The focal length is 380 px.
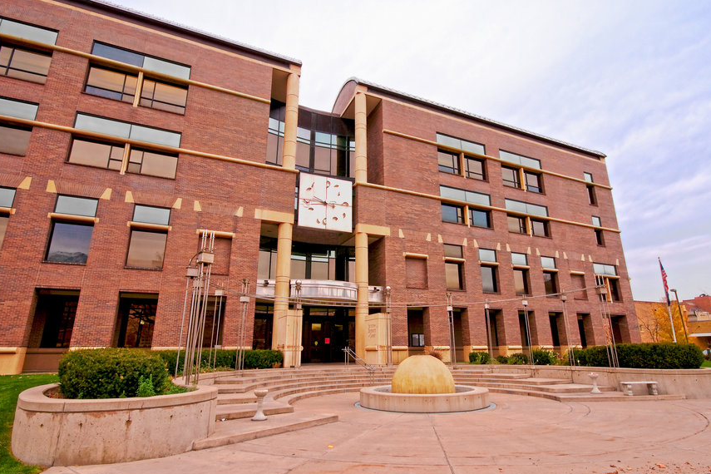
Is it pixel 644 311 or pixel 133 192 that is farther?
pixel 644 311

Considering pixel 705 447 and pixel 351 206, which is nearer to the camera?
pixel 705 447

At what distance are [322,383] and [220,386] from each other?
5.33 meters

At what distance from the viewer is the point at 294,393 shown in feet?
52.0

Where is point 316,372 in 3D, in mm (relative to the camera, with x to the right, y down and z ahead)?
(-2026, 7103, 20262)

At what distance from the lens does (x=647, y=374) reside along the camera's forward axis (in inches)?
575

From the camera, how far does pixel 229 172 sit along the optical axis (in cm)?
2607

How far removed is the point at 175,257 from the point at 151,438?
18.0 metres

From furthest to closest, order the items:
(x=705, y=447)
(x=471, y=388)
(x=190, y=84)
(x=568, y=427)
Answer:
(x=190, y=84) > (x=471, y=388) > (x=568, y=427) > (x=705, y=447)

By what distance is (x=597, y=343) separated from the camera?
112 ft

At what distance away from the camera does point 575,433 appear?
8339mm

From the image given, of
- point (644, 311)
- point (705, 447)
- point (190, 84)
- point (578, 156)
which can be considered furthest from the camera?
point (644, 311)

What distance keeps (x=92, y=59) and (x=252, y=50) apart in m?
10.4

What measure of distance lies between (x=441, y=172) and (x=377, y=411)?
25305 millimetres

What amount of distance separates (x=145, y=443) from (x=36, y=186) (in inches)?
844

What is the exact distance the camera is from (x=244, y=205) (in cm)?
2591

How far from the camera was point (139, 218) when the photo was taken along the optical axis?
23424 mm

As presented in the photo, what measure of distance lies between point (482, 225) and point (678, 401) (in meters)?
22.1

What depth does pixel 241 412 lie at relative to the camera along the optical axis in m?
10.3

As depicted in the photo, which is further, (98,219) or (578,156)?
(578,156)

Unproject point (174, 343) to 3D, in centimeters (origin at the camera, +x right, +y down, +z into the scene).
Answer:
(-1018, 597, 2195)

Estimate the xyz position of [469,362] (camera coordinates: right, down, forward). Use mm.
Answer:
(8495, 9349, 28281)

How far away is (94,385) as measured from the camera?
7536 mm
